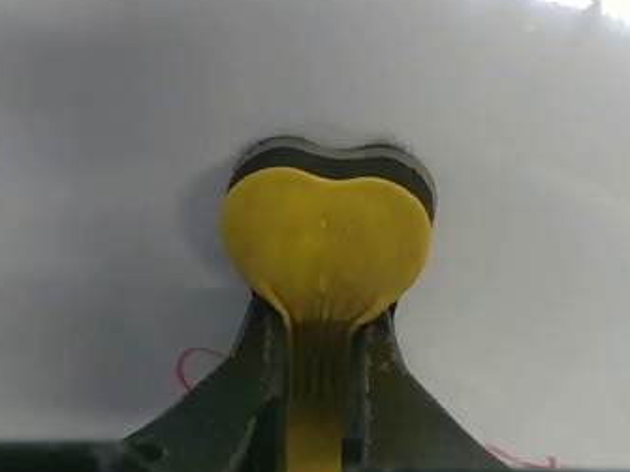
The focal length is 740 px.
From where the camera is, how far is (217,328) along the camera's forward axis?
0.160 metres

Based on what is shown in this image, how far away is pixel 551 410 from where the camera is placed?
164mm

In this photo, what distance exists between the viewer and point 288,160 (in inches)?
4.96

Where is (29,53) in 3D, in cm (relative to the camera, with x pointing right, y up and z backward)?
(-5.2, 3.4, -13.8)

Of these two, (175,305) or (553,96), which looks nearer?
(553,96)

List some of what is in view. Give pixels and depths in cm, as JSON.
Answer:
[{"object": "yellow-and-black eraser", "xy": [326, 228], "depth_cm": 12.3}]

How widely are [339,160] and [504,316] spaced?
55 millimetres

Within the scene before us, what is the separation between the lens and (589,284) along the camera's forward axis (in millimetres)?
150

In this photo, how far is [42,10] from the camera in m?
0.135

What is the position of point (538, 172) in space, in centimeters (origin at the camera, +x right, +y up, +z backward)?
(4.4, 1.2, -14.0)

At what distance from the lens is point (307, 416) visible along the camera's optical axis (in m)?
0.130

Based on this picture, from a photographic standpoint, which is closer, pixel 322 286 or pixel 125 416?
pixel 322 286

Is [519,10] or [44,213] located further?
[44,213]

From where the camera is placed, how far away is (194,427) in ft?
0.282

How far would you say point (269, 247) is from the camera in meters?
0.124

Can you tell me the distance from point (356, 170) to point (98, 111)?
0.171ft

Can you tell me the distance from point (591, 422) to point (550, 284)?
0.037 metres
